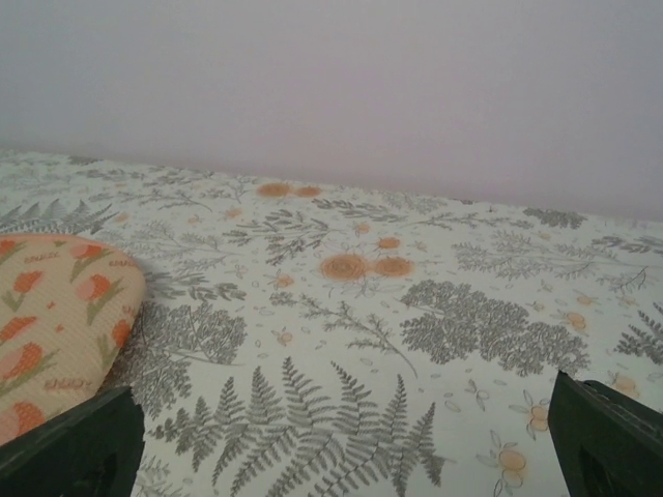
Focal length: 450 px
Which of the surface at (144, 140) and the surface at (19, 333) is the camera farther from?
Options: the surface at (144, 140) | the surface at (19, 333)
the surface at (144, 140)
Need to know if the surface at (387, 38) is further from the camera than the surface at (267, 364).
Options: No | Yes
Yes
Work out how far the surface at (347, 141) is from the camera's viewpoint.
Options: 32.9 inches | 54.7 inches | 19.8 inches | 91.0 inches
19.8 inches
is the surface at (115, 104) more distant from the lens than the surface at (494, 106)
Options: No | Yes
Yes
